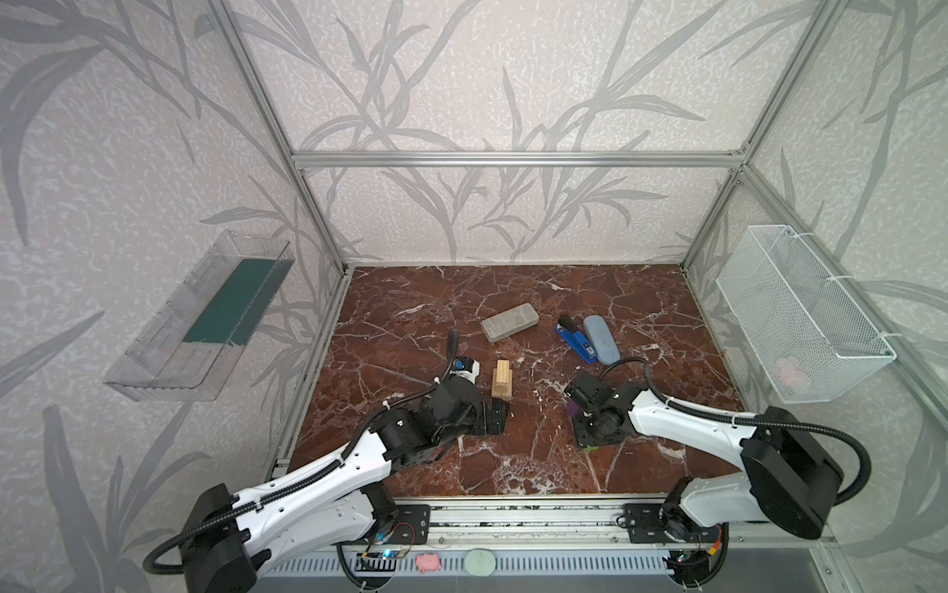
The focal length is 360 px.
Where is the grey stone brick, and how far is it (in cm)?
(525, 316), 106.6 cm
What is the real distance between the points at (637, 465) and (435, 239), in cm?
86.8
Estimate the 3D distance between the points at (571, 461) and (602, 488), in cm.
8.5
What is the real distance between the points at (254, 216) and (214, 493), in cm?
65.0
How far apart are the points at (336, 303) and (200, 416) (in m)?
0.514
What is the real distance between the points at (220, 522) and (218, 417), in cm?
43.6
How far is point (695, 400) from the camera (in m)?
0.937
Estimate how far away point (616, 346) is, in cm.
100.8
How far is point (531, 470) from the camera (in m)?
0.825
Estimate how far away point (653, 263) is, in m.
1.273
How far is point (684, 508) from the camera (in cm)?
63.3
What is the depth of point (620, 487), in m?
0.802
